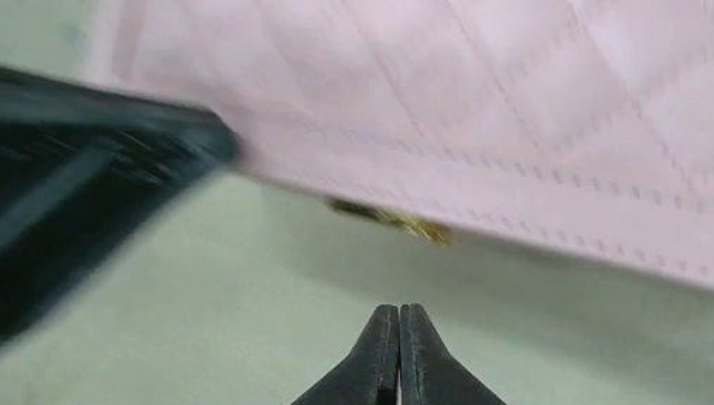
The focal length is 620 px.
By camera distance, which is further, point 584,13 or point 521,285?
point 521,285

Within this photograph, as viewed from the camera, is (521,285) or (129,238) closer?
(129,238)

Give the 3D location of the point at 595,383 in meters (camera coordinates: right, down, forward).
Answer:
(0.090, 0.068, 0.220)

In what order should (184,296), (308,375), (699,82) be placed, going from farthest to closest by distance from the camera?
(184,296) > (308,375) > (699,82)

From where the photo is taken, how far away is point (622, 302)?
0.222m

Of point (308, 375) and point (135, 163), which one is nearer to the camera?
point (135, 163)

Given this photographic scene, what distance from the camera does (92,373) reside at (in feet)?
1.158

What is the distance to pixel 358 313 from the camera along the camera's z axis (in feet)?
0.883

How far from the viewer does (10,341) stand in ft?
0.486

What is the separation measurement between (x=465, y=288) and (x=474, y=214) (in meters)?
0.108

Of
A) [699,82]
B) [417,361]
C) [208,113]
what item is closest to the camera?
[417,361]

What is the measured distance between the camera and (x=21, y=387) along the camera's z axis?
1.246ft

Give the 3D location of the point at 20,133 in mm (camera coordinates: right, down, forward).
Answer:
(-75, -15, 144)

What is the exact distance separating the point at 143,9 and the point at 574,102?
13.9cm

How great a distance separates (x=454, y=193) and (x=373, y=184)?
2.2cm

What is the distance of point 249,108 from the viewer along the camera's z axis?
0.594 ft

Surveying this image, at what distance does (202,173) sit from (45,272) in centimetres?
4.5

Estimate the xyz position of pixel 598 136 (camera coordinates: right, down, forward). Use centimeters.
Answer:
(5.4, -1.5, 13.5)

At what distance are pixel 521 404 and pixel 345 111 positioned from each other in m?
0.139

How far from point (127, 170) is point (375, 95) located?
0.065 meters

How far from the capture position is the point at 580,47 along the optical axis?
139mm

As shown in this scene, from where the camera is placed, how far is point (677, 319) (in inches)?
8.39

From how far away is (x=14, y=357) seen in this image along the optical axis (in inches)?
15.18
